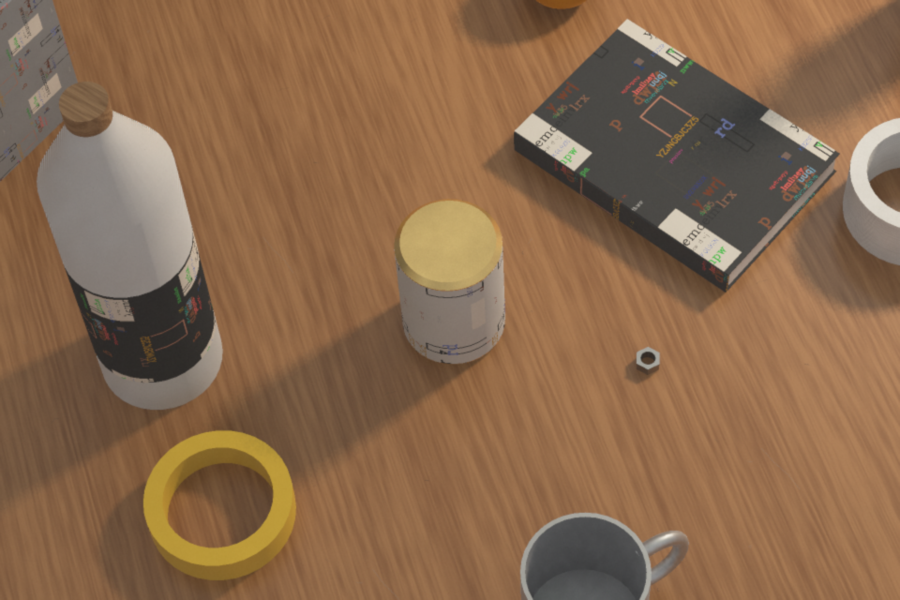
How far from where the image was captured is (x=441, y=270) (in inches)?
58.95

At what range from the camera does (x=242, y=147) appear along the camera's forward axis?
66.55 inches

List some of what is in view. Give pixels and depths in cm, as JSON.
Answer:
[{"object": "mug", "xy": [595, 560], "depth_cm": 148.0}, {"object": "nut", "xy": [650, 354], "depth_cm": 157.9}]

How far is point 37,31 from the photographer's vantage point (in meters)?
1.616

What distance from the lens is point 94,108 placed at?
4.362ft

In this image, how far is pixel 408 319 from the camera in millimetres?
1559

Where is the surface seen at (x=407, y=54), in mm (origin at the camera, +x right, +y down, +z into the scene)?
(-33, -191, 1730)

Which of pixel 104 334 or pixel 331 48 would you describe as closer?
pixel 104 334

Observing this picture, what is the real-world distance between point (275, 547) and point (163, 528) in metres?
0.077

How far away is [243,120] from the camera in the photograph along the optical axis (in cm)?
170.4

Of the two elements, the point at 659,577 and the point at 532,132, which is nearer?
the point at 659,577

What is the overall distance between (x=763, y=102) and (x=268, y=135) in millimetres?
379

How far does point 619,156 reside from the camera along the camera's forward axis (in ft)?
5.393

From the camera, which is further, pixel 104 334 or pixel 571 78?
pixel 571 78

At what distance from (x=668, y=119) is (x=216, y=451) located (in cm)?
42.3

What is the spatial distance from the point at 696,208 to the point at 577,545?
293mm

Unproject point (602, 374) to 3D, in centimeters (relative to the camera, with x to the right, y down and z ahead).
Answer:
(10.8, 5.3, 157.7)

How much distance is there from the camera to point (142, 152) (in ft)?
4.498
